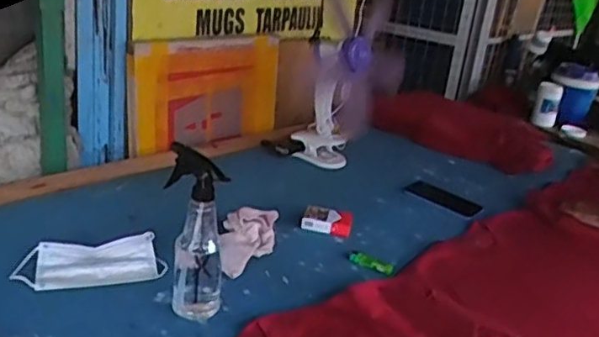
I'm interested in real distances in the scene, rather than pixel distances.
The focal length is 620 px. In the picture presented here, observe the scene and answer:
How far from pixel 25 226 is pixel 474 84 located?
6.873ft

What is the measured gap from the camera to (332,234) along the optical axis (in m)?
1.16

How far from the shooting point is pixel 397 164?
147.8 centimetres

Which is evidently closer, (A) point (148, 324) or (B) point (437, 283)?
(A) point (148, 324)

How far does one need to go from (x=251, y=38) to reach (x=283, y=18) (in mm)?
129

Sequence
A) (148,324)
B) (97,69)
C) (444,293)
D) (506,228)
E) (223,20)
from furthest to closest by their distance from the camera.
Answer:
(223,20)
(97,69)
(506,228)
(444,293)
(148,324)

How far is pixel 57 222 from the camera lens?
3.456ft

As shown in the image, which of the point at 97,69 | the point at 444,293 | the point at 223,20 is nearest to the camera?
the point at 444,293

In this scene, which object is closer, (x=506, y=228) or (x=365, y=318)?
(x=365, y=318)

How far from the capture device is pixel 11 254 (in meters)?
0.97

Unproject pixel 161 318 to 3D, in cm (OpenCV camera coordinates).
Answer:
(-19.6, 21.2, 89.1)

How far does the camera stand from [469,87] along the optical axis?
269.6 cm

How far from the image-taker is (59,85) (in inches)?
51.03

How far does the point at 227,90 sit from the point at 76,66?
1.199 ft

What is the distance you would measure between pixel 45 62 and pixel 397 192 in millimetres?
784

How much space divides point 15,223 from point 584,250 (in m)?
1.08

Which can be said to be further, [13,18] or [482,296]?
[13,18]

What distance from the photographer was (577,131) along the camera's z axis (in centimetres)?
240.9

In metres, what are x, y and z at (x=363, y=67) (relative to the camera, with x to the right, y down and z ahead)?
(0.137, -0.215, 1.325)

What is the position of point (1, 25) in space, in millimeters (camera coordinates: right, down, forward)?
(-587, -282, 1236)

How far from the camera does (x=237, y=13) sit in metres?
1.57

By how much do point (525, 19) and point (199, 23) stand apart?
1.75m

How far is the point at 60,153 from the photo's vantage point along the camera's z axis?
1.35 m
